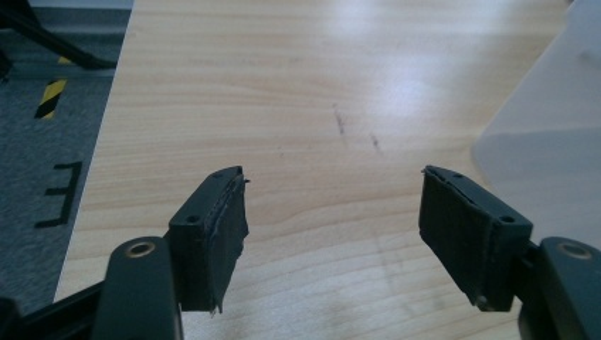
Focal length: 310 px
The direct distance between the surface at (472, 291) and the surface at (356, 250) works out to 3 in.
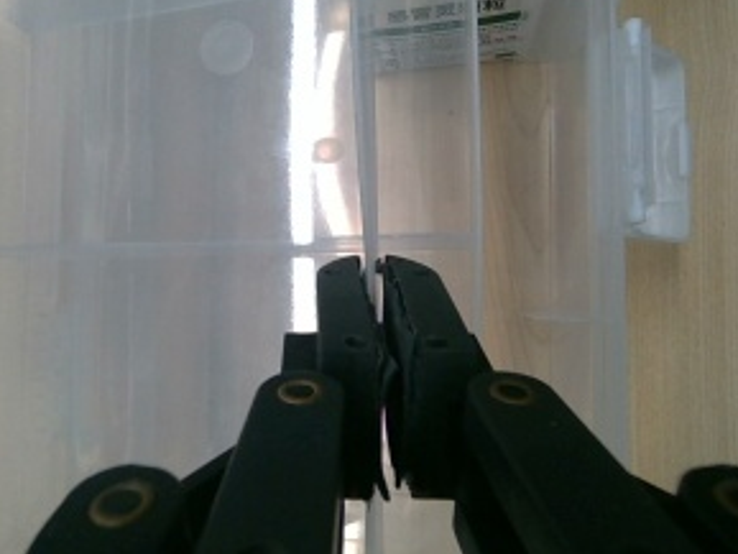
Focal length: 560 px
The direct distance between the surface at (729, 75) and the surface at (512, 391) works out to 10 in.
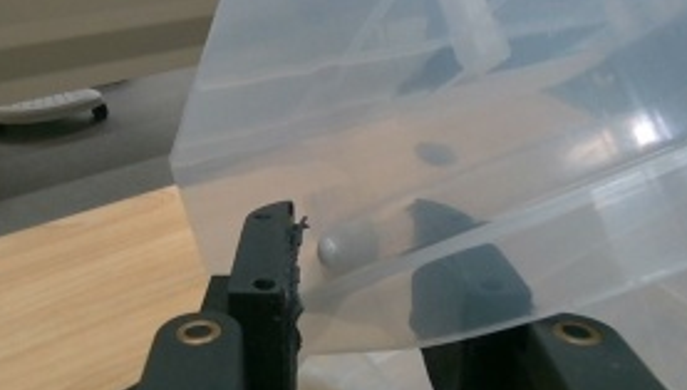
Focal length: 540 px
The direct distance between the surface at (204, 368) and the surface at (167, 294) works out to 13 in.
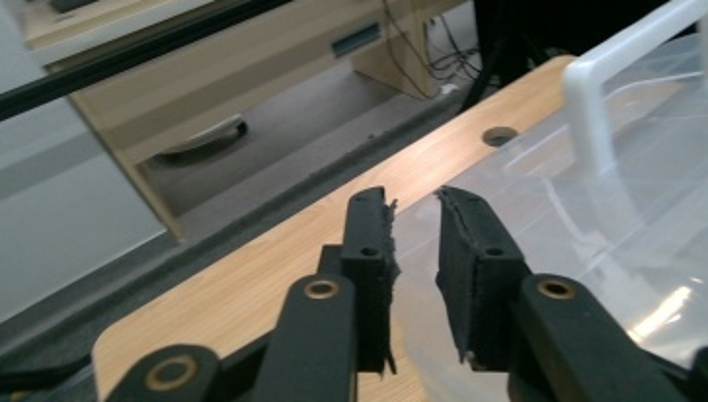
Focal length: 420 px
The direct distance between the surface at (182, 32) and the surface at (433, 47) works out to 55 in.
